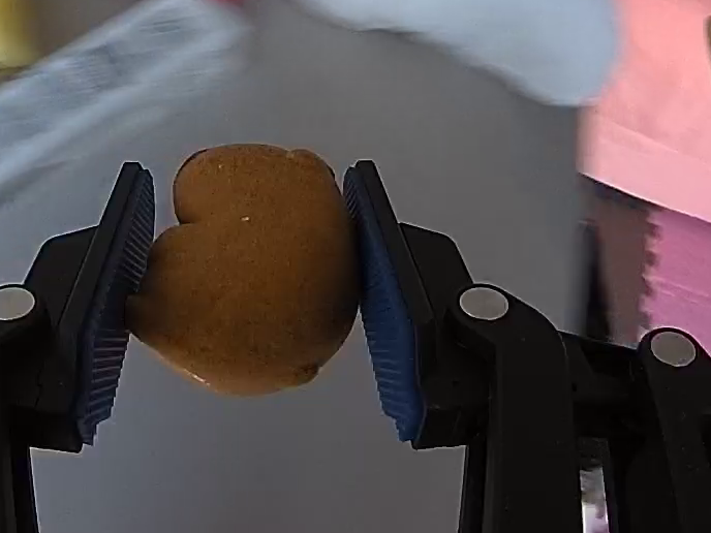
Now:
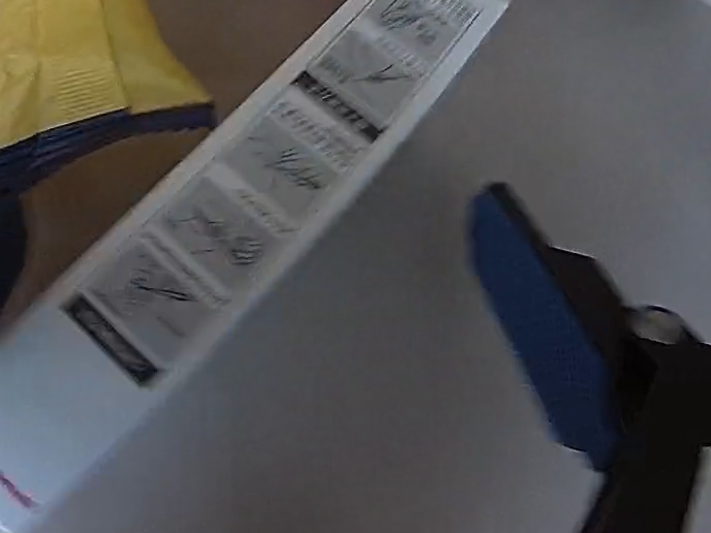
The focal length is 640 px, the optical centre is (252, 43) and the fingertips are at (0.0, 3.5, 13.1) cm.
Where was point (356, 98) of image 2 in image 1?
[115, 64]
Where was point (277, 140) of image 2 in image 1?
[58, 80]
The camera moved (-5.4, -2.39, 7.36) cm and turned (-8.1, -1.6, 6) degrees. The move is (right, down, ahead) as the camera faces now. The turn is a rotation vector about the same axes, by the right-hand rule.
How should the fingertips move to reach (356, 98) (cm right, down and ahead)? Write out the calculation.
Same point in image 1: (115, 64)
Lens distortion: small
With the camera's turn undone = (115, 64) rotated by (8.1, 1.6, -6) degrees = (131, -13)
Parallax in x = 131 - 356 = -225 px
Pixels from centre = 131 - 252 = -121 px
Depth = (focal length * move right - pixels from centre * move ahead) / parallax = (640 * (-5.4) - (-121) * 7.36) / (-225) = (-3456 - (-890.56)) / (-225) = -2565.44 / (-225) = 11.4 cm
Right of the camera = (x - centre x) * depth / focal length = (356 - 252) * 11.4 / 640 = 1.9 cm
Down from the camera = (y - centre y) * depth / focal length = (98 - 43) * 11.4 / 640 = 1.0 cm
From the fingertips = (right, down, depth) - fingertips = (1.9, 1.0, 11.4) - (0.0, 3.5, 13.1) = (1.9, -2.5, -1.7) cm
Is that point where the fingertips would close? no
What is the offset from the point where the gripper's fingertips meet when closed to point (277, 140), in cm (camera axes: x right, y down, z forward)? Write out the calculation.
Same point in image 1: (58, 80)
Lens distortion: small
With the camera's turn undone = (58, 80) rotated by (8.1, 1.6, -6) degrees = (78, 9)
Parallax in x = 78 - 277 = -199 px
Pixels from centre = 78 - 252 = -174 px
Depth = (focal length * move right - pixels from centre * move ahead) / parallax = (640 * (-5.4) - (-174) * 7.36) / (-199) = (-3456 - (-1280.64)) / (-199) = -2175.36 / (-199) = 10.9 cm
Right of the camera = (x - centre x) * depth / focal length = (277 - 252) * 10.9 / 640 = 0.4 cm
Down from the camera = (y - centre y) * depth / focal length = (140 - 43) * 10.9 / 640 = 1.7 cm
From the fingertips = (right, down, depth) - fingertips = (0.4, 1.7, 10.9) - (0.0, 3.5, 13.1) = (0.4, -1.8, -2.2) cm
Is that point where the fingertips would close? no
